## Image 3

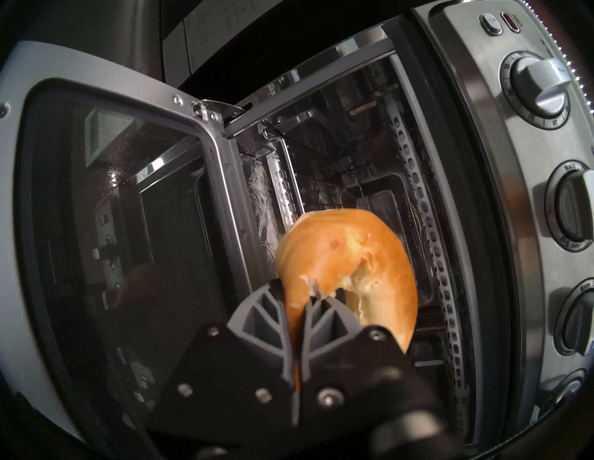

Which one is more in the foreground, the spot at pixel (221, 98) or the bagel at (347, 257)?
The bagel at (347, 257).
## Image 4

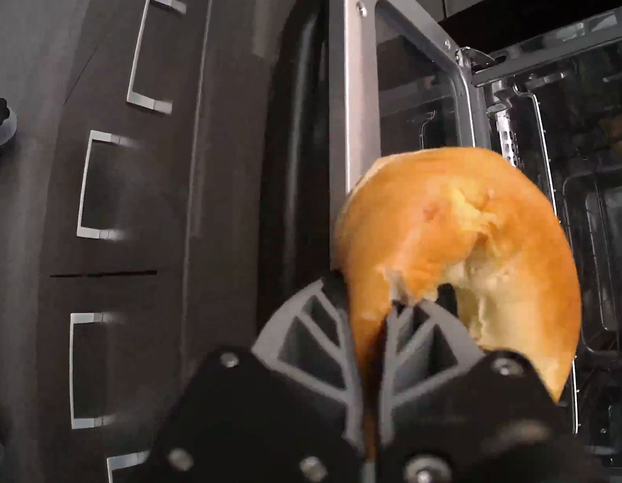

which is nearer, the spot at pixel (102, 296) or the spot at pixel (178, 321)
The spot at pixel (178, 321).
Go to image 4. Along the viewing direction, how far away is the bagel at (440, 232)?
Approx. 4.0 inches.
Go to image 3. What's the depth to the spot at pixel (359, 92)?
Approx. 7.3 inches.
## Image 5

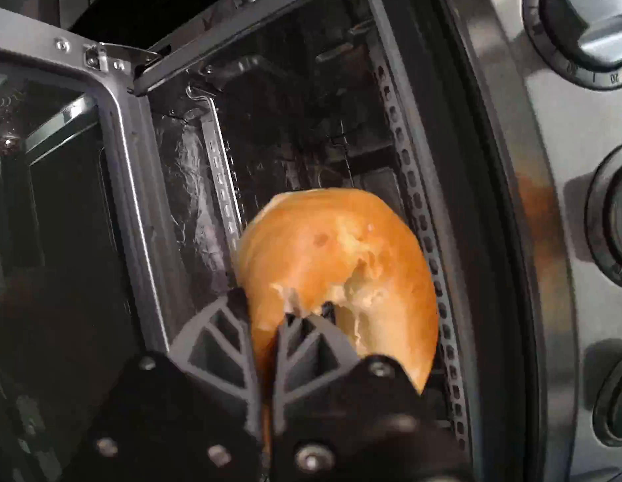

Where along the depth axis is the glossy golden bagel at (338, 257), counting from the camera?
Approx. 4.4 inches.
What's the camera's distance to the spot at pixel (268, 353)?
Approx. 3.9 inches.
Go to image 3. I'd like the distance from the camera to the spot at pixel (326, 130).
Approx. 9.5 inches.
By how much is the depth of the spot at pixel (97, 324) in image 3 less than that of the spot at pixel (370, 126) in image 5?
10.8 inches.
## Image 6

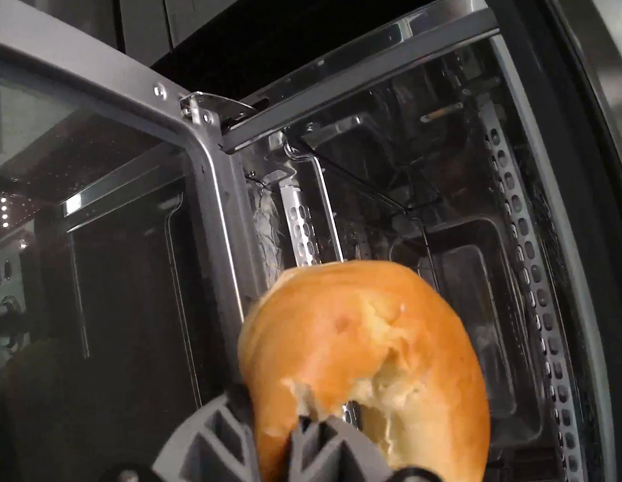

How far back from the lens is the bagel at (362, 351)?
Approx. 4.2 inches.
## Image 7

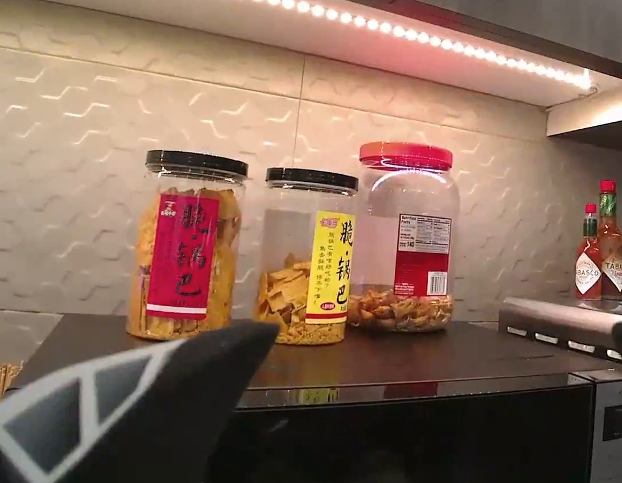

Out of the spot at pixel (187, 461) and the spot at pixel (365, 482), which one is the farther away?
The spot at pixel (365, 482).
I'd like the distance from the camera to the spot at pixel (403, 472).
Approx. 15.1 inches.
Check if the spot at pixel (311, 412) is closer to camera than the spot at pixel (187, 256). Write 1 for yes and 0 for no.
1
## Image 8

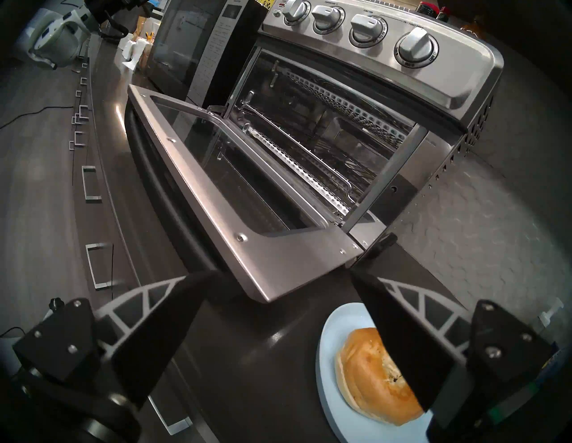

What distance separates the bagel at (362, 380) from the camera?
Approx. 6.2 inches.
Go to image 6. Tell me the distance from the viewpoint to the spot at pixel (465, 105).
Approx. 9.9 inches.
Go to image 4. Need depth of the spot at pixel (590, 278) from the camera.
Approx. 19.1 inches.
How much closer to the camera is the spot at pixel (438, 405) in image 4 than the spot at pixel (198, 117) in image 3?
4.3 inches.
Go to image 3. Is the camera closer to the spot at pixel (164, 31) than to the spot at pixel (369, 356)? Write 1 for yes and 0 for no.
0
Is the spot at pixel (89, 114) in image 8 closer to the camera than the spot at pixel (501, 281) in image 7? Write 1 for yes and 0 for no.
1
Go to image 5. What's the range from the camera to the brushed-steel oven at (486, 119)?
Approx. 4.5 inches.
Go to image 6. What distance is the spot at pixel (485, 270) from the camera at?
Approx. 18.0 inches.
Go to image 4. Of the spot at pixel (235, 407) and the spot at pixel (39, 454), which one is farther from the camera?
The spot at pixel (39, 454).
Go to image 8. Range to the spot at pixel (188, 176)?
Approx. 7.3 inches.
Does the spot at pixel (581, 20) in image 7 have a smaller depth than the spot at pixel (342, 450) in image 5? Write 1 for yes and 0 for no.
0
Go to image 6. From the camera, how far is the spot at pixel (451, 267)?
Approx. 18.8 inches.
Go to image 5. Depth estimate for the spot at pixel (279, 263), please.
Approx. 4.2 inches.
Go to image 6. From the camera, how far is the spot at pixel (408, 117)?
Approx. 10.0 inches.
